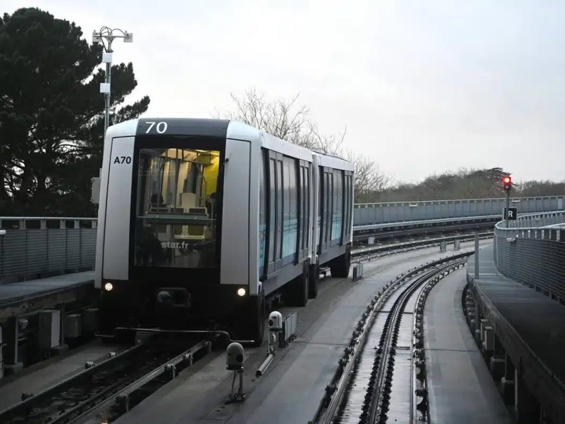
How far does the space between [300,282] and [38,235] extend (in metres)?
5.87

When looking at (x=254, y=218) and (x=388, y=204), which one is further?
(x=388, y=204)

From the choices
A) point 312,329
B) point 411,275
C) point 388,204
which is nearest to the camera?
point 312,329

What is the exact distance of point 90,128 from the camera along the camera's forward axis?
141 ft

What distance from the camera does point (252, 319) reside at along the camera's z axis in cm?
1356

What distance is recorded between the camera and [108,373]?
12.2 metres

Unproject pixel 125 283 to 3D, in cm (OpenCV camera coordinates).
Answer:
(-233, 107, 1339)

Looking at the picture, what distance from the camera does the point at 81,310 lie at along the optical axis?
1578 cm

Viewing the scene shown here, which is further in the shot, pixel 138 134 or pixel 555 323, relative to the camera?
pixel 138 134

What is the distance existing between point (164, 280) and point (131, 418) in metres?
4.08

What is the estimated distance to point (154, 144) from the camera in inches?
522

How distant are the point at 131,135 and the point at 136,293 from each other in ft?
7.69

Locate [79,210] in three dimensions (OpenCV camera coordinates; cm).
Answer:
(-913, -7, 4053)

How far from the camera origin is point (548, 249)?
1502 centimetres

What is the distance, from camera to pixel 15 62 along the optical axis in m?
40.6

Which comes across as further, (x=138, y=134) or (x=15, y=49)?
(x=15, y=49)

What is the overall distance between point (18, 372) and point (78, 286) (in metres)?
2.63

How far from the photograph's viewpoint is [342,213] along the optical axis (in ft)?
85.7

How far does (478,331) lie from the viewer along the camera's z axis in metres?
16.5

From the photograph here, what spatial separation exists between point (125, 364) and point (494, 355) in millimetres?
5336

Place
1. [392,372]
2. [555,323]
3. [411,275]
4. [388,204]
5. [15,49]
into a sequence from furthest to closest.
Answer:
[388,204] > [15,49] > [411,275] > [392,372] > [555,323]

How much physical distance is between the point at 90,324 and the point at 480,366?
6535mm

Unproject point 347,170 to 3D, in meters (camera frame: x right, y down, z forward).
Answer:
(1.91, -1.24, 26.46)
